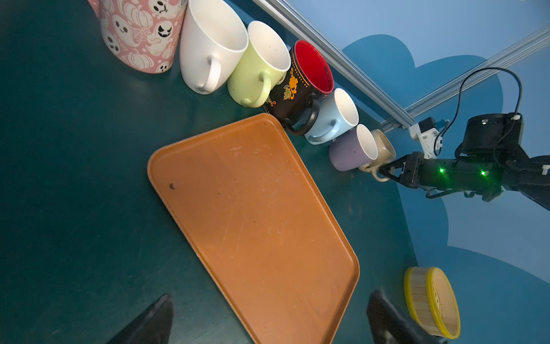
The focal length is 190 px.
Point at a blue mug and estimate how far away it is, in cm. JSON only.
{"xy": [339, 115], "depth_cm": 37.3}
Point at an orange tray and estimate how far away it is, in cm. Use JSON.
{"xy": [232, 181], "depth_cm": 30.6}
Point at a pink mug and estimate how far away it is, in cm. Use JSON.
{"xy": [140, 24], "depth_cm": 21.1}
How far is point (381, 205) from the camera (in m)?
0.594
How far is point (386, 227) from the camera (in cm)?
57.3
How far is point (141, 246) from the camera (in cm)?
21.7
